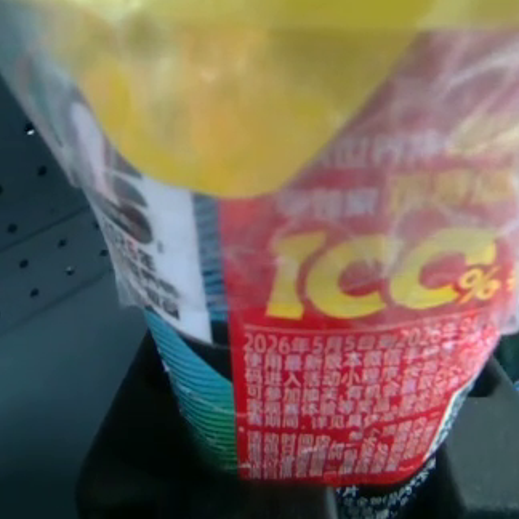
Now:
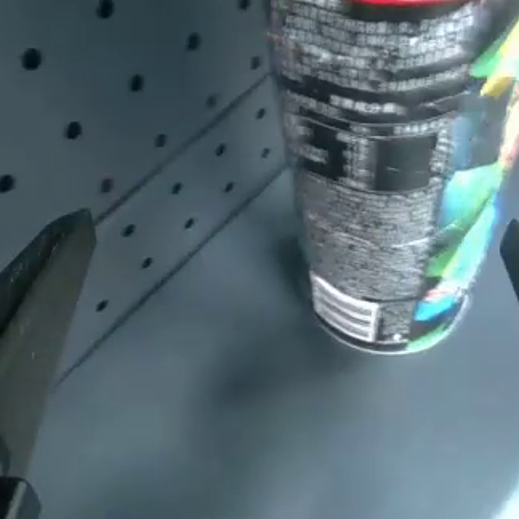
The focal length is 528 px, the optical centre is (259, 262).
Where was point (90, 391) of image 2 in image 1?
[51, 324]
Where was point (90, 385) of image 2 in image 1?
[52, 321]
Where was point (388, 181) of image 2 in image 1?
moved
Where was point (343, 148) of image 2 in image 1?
moved
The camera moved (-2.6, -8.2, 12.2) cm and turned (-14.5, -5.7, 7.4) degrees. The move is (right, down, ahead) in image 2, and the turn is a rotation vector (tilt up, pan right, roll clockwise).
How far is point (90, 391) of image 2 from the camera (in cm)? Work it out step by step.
Same point in image 1: (51, 324)
Lens distortion: small
Corrected for the turn = (51, 324) rotated by (14.5, 5.7, -7.4) degrees = (111, 212)
Parallax in y = 212 − 391 = -179 px
Pixels from centre = 212 − 262 = -50 px
Depth = (focal length × move down − pixels from centre × move ahead) / parallax = (528 × (-8.2) − (-50) × 12.2) / (-179) = (-4329.6 − (-610)) / (-179) = -3719.6 / (-179) = 20.8 cm
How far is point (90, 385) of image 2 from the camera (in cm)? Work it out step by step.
Same point in image 1: (52, 321)
Lens distortion: small
Corrected for the turn = (52, 321) rotated by (14.5, 5.7, -7.4) degrees = (111, 209)
Parallax in y = 209 − 385 = -176 px
Pixels from centre = 209 − 262 = -53 px
Depth = (focal length × move down − pixels from centre × move ahead) / parallax = (528 × (-8.2) − (-53) × 12.2) / (-176) = (-4329.6 − (-646.6)) / (-176) = -3683 / (-176) = 20.9 cm
